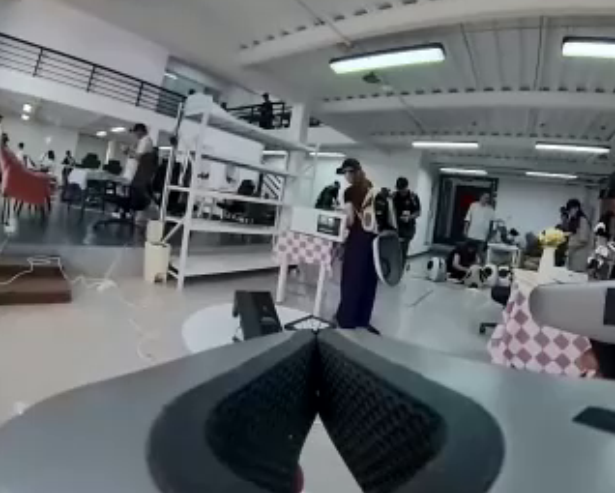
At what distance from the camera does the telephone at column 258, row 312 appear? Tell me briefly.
0.88 metres.
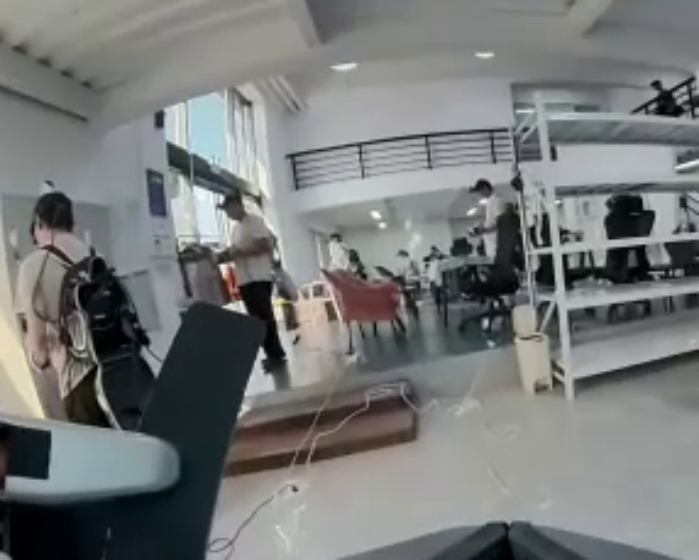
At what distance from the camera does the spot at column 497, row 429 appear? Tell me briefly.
1.89 metres.
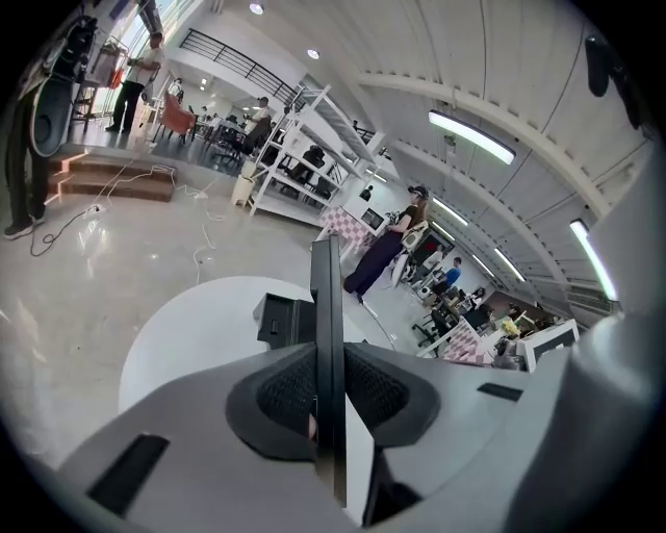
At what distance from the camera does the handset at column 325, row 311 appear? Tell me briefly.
0.10 metres.
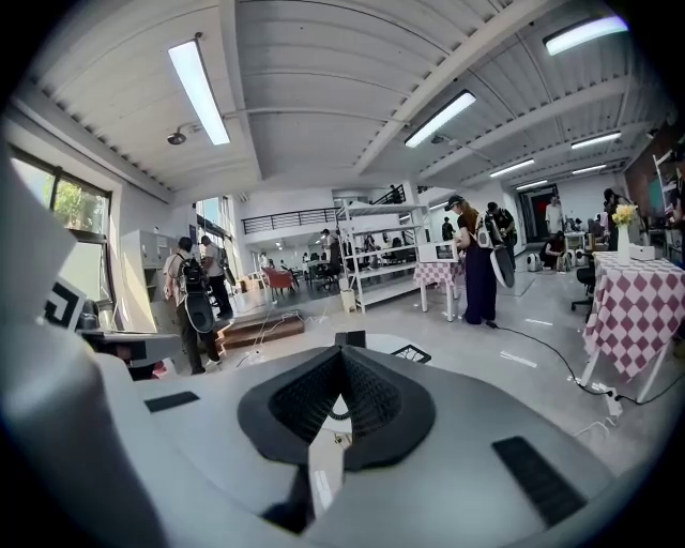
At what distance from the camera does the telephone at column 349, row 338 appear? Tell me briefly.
0.57 metres.
